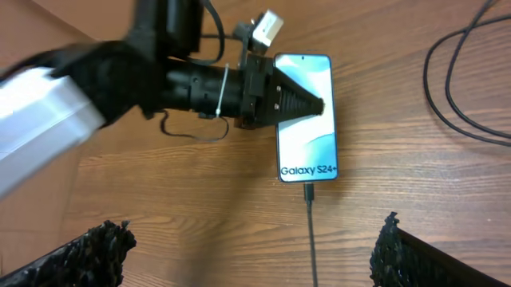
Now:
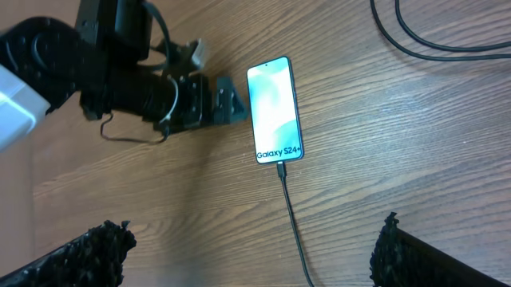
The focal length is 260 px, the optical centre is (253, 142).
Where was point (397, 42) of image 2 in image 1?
[441, 113]
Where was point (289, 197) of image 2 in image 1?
[309, 227]
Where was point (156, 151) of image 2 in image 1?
[198, 155]
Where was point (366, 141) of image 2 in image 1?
[393, 195]
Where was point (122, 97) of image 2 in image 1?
moved
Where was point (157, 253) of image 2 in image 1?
[174, 246]
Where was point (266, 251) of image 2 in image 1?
[275, 272]
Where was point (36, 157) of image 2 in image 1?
hidden
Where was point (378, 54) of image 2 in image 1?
[421, 120]
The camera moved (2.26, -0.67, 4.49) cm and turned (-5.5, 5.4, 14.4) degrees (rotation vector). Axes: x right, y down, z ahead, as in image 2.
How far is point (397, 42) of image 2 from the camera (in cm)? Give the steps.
In image 1: (441, 113)
Lens distortion: small
With the camera's turn undone = (441, 113) rotated by (5.5, -5.4, -14.4) degrees = (395, 49)
Disparity in y = 49 − 42 = 7 px, too small to triangulate
Estimated depth ≈ 32.8 cm
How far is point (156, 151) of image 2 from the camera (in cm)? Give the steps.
In image 1: (198, 155)
Lens distortion: small
With the camera's turn undone = (198, 155) rotated by (5.5, -5.4, -14.4) degrees = (174, 147)
Disparity in x = 174 − 156 = 18 px
Pixels from centre = 174 − 253 = -79 px
Depth = (focal length × move right − pixels from centre × move ahead) / disparity = (260 × 2.26 − (-79) × 4.49) / 18 = (587.6 − (-354.71)) / 18 = 942.31 / 18 = 52.4 cm
